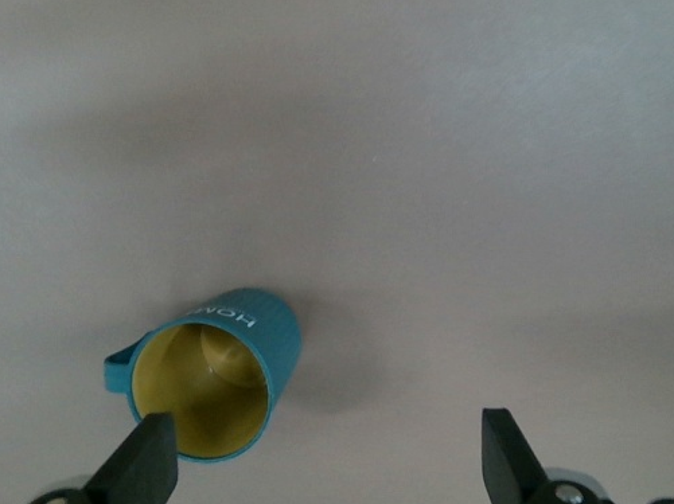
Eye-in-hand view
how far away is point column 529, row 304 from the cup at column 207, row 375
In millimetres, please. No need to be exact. 227
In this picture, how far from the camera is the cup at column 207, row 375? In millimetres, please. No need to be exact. 368
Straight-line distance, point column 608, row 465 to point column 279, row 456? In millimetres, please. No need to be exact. 235
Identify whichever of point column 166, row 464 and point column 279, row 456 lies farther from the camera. point column 279, row 456
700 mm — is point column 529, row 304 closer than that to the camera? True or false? true
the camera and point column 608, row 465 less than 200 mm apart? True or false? false
